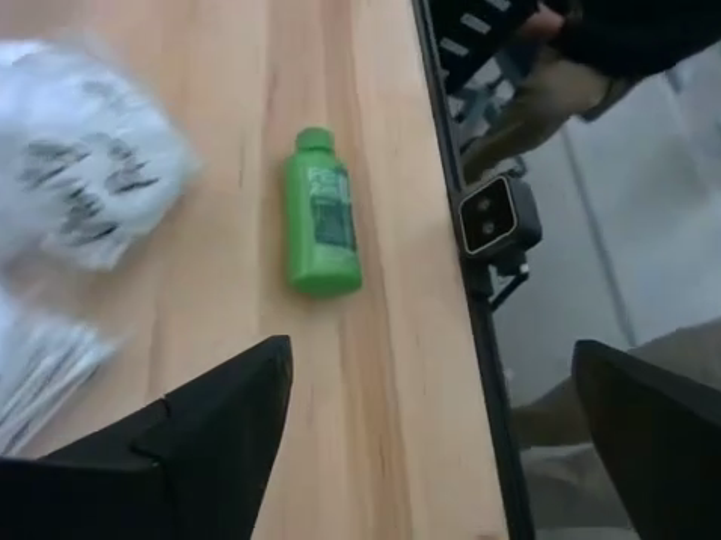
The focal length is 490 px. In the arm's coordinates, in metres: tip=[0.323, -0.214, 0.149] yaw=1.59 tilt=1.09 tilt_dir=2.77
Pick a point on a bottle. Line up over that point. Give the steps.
Bottle: pixel (322, 210)
Spot straight below the gripper: (223, 473)
Error right in the image ≈ 0.014 m
Error up in the image ≈ 0.124 m
Image right, in the arm's axes = (cos(yaw), sin(yaw)) = (cos(1.59), sin(1.59)) = (-0.019, 1.000)
Image up, in the arm's axes = (-sin(yaw), cos(yaw)) = (-1.000, -0.019)
Move = error right · image right + error up · image up = 0.014 · (-0.019, 1.000) + 0.124 · (-1.000, -0.019) = (-0.124, 0.012) m
Goal = tip + move = (0.323, -0.214) + (-0.124, 0.012) = (0.199, -0.202) m
Length of the move = √((-0.124)² + 0.012²) = 0.125 m
Lined up to begin with (within 0.02 m)? 0.125 ≥ 0.02, so no
